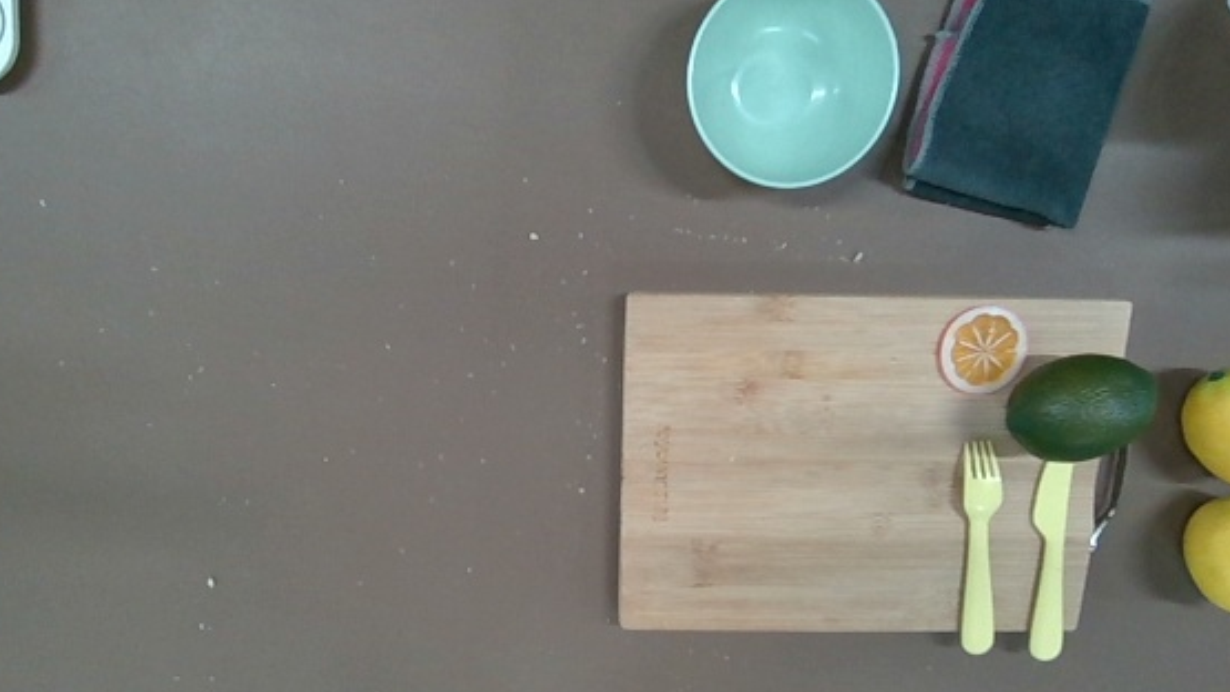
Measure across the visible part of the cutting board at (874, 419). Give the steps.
Real size: about 23.4 cm
Opposite edges: (871, 629), (876, 299)
Size in the image = sqrt((876 - 871)^2 + (629 - 299)^2) = 330 px
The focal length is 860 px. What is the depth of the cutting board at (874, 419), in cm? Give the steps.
Distance from the camera = focal length * real size / size in the image = 860 * 23.4 / 330 = 61.0 cm
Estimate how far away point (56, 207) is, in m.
0.554
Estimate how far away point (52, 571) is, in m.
0.616
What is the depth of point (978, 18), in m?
0.504
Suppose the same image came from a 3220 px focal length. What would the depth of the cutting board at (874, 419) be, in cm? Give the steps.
Distance from the camera = focal length * real size / size in the image = 3220 * 23.4 / 330 = 228.3 cm
